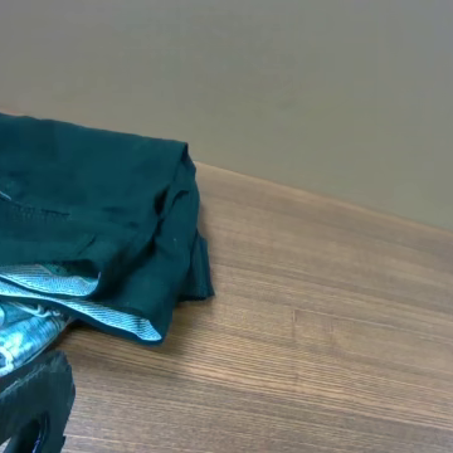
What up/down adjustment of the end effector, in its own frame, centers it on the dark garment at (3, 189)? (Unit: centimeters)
The TCP, moving up or down in gripper coordinates to center on the dark garment at (3, 189), needs to go 3.6 cm down.

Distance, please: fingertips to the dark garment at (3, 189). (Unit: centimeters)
The fingertips are 29.9 cm from the dark garment at (3, 189).

